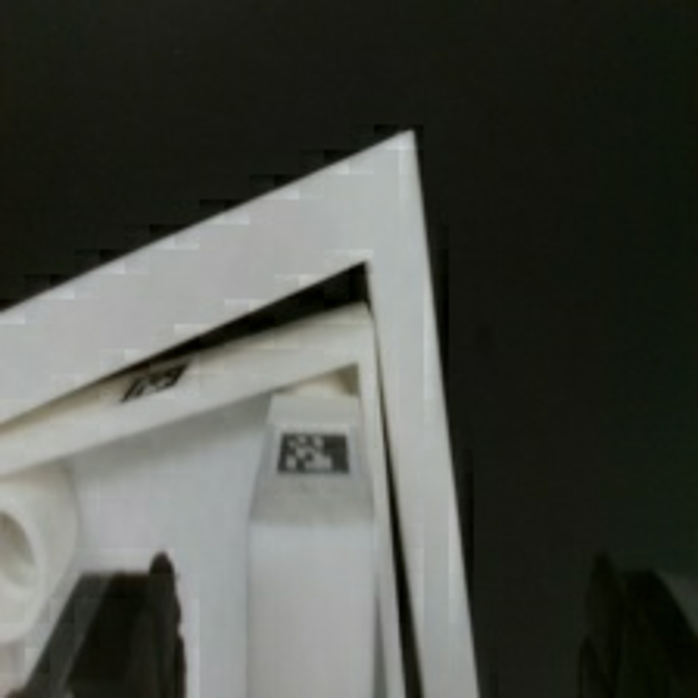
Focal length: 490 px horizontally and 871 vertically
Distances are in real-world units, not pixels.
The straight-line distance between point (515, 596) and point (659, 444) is 7 centimetres.
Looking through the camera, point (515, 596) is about 21 centimetres away.
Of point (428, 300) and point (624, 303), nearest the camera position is point (428, 300).
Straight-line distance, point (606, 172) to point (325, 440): 13 centimetres.
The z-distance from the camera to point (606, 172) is 19 centimetres.
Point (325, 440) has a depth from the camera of 14 centimetres.
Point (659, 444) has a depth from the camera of 21 centimetres.
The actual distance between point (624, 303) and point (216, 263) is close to 16 centimetres.
